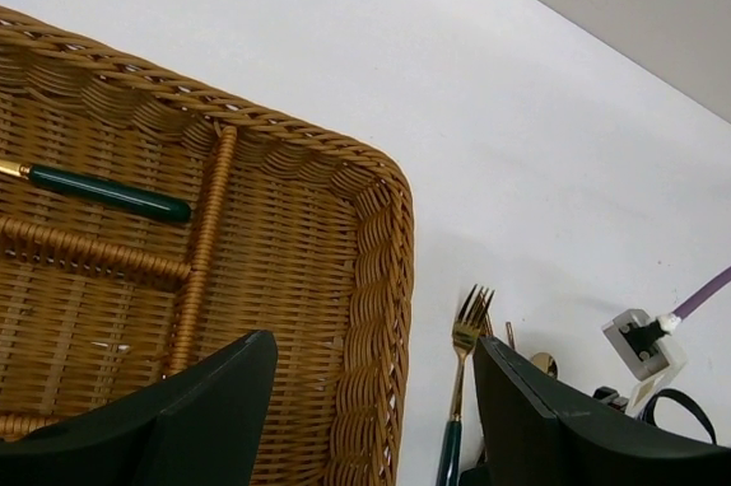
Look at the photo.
If you ran np.fliplr on the photo, which side would the small white connector at <642, 344> appear on, left or right?
Left
If this photo were mirrored left to right, would the small white connector at <642, 344> end up on the left half?
Yes
